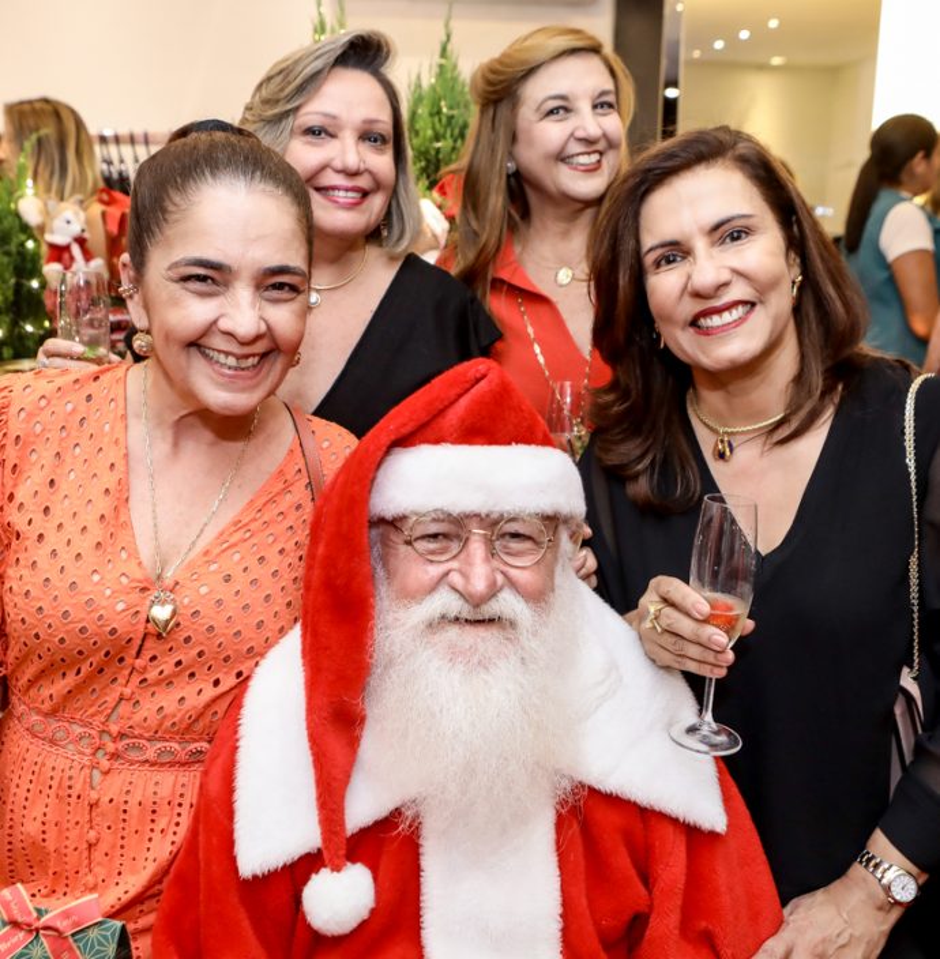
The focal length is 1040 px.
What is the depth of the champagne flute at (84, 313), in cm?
252.1
